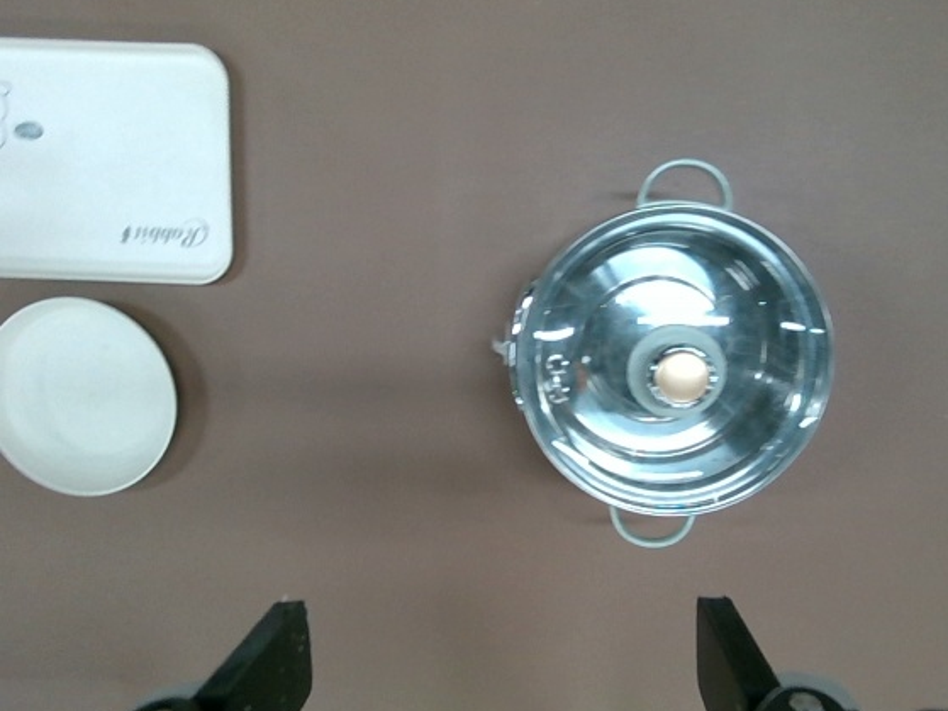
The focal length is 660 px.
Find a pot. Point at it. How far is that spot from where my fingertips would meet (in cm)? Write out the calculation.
Where the fingertips would meet: pixel (503, 610), depth ≈ 16.4 cm
Pot: pixel (675, 374), depth ≈ 45.5 cm
Forward = object depth - fingertip depth = 45.5 - 16.4 = 29.1 cm
Right of the fingertips ≈ 10.0 cm
Down from the fingertips ≈ -5.8 cm
Distance = sqrt(forward^2 + right^2 + down^2) = sqrt(29.1^2 + 10.0^2 + (-5.8)^2) = 31.3 cm
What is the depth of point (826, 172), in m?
0.604
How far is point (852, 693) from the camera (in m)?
0.675
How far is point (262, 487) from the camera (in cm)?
67.0
